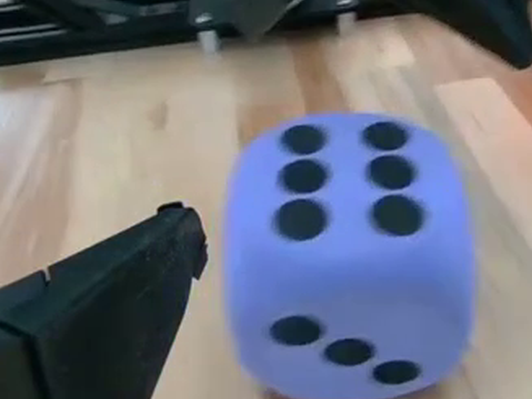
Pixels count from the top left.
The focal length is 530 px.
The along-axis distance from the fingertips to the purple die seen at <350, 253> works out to 3 cm.
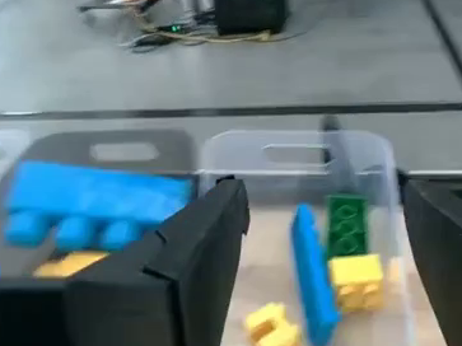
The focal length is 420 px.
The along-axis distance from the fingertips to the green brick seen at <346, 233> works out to 16 cm.
